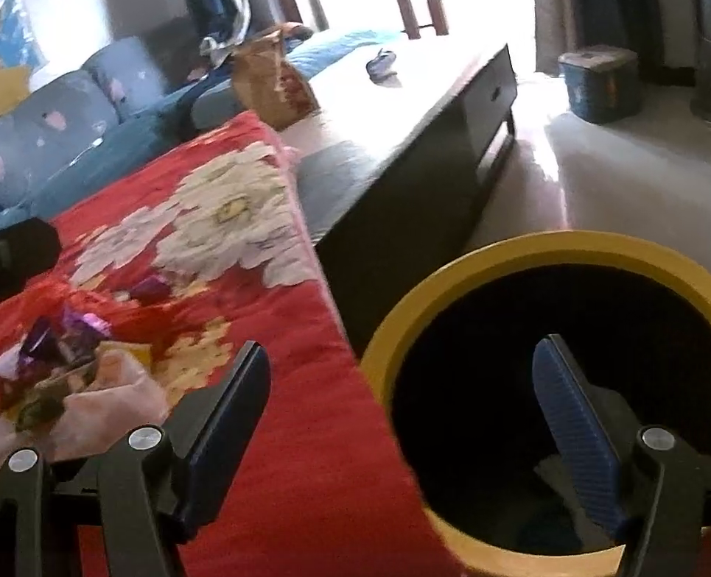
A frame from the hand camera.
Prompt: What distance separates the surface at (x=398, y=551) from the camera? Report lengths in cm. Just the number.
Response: 15.5

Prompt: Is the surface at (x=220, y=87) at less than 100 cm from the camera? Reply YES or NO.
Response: NO

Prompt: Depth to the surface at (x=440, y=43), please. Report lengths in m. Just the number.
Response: 1.401

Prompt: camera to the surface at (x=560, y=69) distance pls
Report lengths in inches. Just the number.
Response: 66.3

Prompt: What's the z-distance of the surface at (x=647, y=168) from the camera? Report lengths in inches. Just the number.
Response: 46.7

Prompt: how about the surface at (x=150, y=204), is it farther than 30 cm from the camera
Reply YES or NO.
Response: YES

